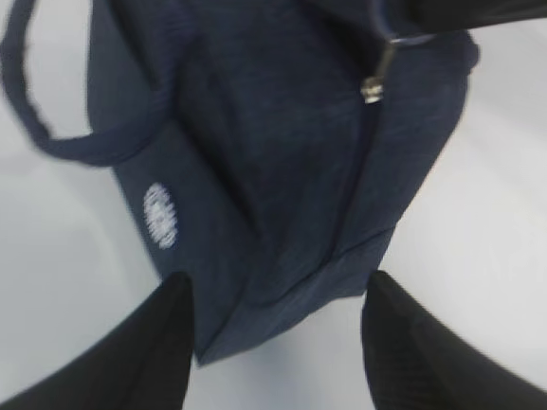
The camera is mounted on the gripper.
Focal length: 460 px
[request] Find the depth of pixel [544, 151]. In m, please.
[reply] about 0.404 metres
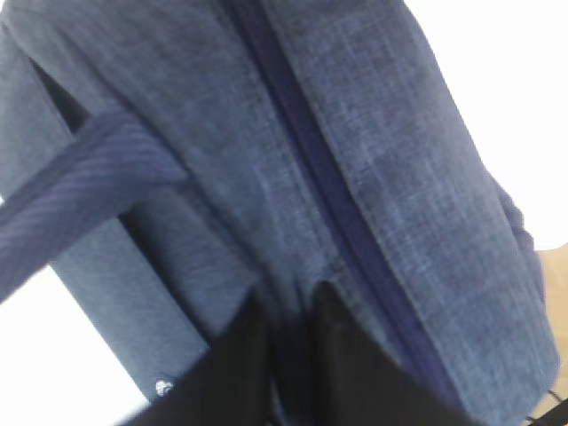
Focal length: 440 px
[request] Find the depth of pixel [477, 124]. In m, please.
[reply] about 0.380 metres
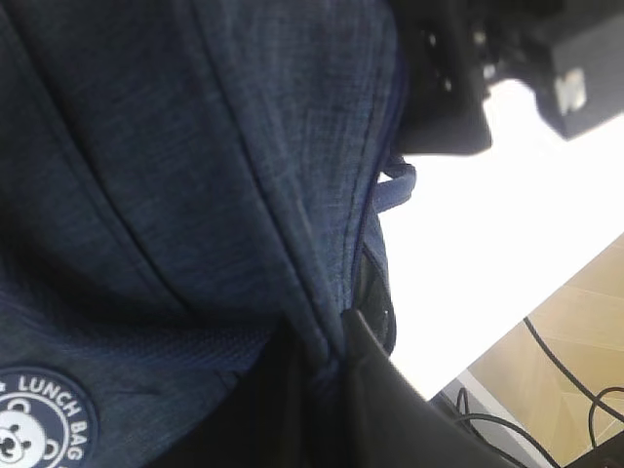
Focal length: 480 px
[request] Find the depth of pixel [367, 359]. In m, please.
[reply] about 0.091 metres
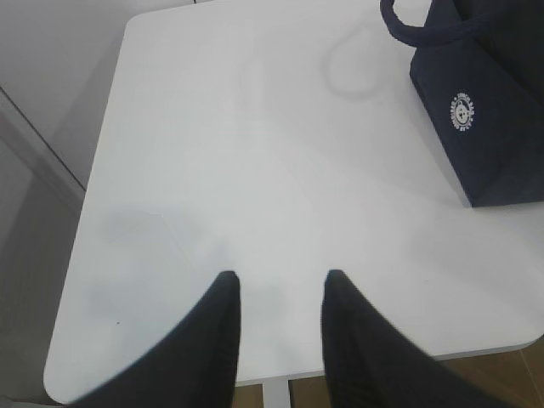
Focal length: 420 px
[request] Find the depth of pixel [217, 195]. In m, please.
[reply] about 0.449 metres
